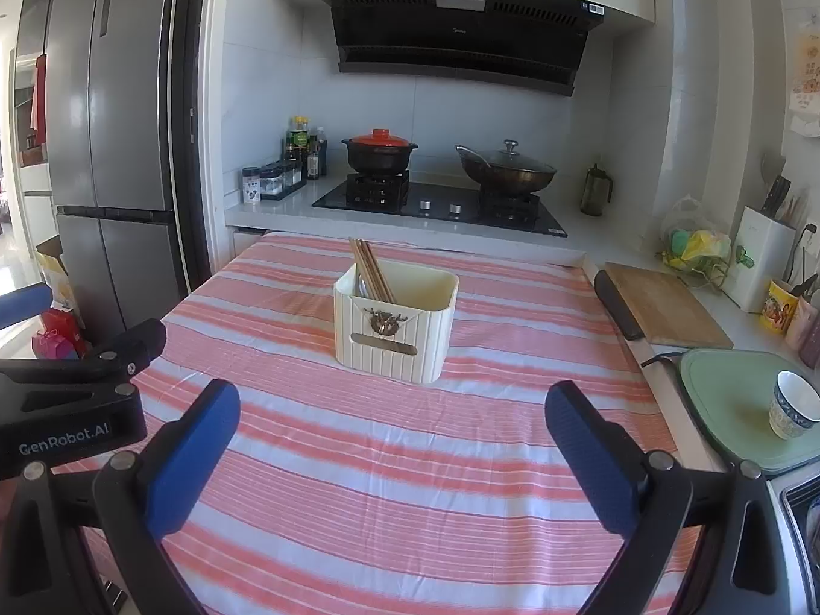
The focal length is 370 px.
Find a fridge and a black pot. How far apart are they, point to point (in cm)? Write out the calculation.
Fridge: at (104, 222), depth ~ 107.7 cm
Black pot: at (372, 160), depth ~ 113.8 cm
Gap across the image ~ 103.2 cm
Depth gap = 113.8 - 107.7 = 6.1 cm
Total distance = sqrt(gap across the image**2 + depth gap**2) = sqrt(103.2**2 + 6.1**2) = 103.4 cm
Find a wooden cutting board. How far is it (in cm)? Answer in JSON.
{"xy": [663, 307], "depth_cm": 58.9}
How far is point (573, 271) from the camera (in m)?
0.899
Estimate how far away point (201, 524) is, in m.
0.277
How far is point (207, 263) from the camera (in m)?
1.027
